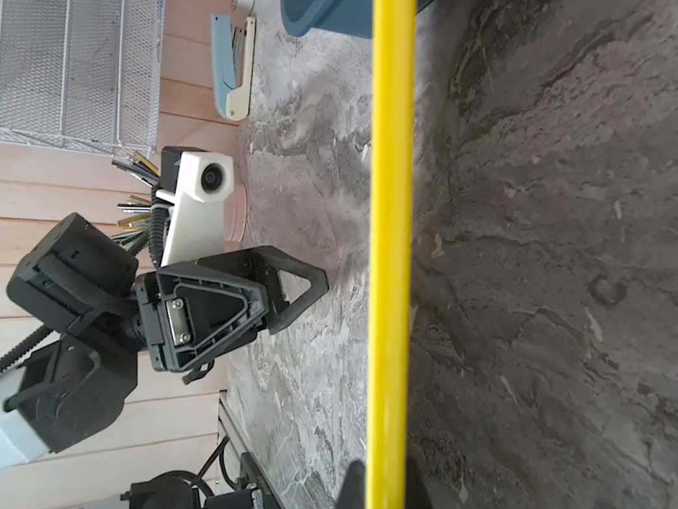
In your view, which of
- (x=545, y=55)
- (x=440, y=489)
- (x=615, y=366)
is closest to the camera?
(x=615, y=366)

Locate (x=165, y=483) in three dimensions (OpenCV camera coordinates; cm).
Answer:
(-18.2, 22.8, 49.8)

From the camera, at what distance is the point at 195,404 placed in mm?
814

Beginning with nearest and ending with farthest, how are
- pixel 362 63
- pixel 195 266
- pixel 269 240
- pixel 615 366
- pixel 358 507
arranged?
pixel 358 507 → pixel 615 366 → pixel 195 266 → pixel 362 63 → pixel 269 240

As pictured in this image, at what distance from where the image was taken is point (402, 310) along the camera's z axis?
0.068 meters

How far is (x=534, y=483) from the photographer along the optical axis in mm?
189

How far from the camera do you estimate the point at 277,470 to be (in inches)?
20.93

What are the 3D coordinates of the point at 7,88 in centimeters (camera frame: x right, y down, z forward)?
(-43.2, -20.5, 61.5)

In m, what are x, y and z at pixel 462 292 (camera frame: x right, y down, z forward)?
(0.069, 0.019, 0.235)

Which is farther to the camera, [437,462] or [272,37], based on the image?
[272,37]

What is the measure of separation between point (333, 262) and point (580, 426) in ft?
0.853

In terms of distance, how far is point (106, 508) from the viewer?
45.9cm

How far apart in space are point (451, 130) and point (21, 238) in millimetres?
712

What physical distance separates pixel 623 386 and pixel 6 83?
75.5 centimetres

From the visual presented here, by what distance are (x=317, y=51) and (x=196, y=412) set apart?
630mm

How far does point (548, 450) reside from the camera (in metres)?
0.182

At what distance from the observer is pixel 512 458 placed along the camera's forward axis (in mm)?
201

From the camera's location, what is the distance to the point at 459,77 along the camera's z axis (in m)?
0.240

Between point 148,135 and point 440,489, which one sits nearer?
point 440,489

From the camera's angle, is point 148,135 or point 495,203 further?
point 148,135

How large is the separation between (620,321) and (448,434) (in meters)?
0.124

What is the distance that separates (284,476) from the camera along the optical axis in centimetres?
51.2

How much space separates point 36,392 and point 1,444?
0.158 ft
